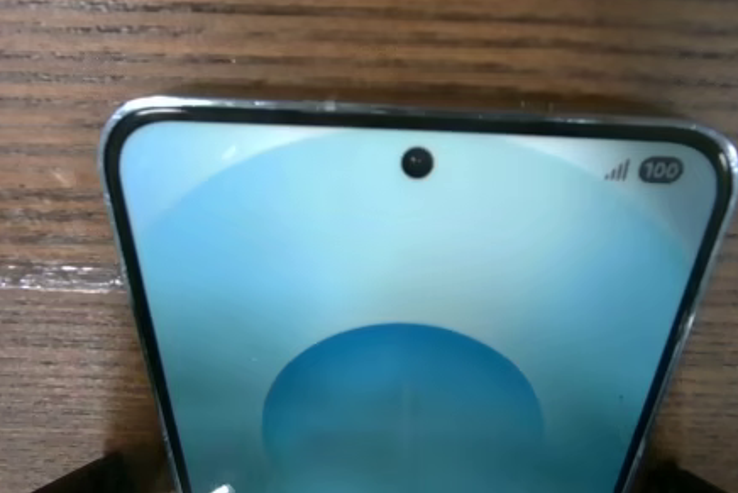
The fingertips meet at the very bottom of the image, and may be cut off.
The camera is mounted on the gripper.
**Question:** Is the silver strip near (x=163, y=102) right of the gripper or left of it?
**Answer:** left

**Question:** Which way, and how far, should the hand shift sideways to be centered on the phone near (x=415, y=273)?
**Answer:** right 0.003 metres

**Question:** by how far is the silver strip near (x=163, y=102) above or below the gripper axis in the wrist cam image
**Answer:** up 0.064 metres

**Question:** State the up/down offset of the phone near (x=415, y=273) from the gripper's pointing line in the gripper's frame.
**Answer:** up 0.043 metres

